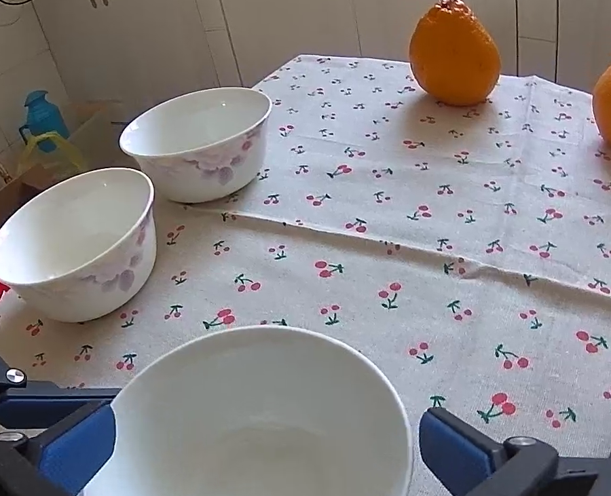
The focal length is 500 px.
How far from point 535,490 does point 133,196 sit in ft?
0.922

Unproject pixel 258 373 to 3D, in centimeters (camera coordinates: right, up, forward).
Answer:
(-1.5, -4.1, 16.3)

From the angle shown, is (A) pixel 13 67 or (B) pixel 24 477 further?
(A) pixel 13 67

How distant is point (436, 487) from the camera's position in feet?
0.575

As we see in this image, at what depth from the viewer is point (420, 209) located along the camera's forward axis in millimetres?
320

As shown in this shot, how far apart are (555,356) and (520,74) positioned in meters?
0.939

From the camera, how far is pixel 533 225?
0.964 ft

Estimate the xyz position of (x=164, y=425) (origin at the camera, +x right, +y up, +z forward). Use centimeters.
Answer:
(-4.7, -6.0, 15.9)

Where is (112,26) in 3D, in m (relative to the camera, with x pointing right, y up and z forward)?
(-0.604, 0.727, 1.439)

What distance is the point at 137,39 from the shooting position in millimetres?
1433

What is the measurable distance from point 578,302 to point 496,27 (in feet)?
2.939

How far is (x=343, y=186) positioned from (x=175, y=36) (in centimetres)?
123.5

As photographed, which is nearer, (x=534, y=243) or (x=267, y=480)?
(x=267, y=480)

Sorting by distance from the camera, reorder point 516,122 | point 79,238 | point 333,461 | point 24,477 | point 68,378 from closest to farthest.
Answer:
point 24,477 < point 333,461 < point 68,378 < point 79,238 < point 516,122

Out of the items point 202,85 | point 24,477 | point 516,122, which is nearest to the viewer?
point 24,477

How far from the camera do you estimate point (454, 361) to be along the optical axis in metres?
0.226

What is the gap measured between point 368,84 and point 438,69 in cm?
9.7

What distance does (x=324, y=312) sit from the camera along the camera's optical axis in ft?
0.866

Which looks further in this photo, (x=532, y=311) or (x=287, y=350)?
(x=532, y=311)

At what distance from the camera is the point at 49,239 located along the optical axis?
306 millimetres

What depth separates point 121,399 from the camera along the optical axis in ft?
0.509

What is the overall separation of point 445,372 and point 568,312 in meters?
0.078

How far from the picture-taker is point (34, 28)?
5.081 feet
